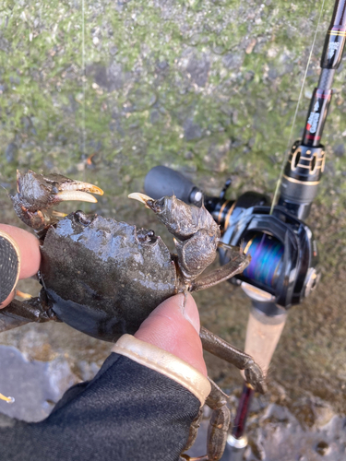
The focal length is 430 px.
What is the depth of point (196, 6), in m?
0.21
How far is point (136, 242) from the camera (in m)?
0.16
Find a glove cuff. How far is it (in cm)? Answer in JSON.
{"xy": [164, 364], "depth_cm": 12.1}
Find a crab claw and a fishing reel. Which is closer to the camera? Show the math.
Crab claw: at (47, 196), depth ≈ 15.3 cm
Fishing reel: at (255, 238), depth ≈ 19.4 cm
Depths: 15.3 < 19.4
Closer to the camera: crab claw
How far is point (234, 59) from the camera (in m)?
0.22
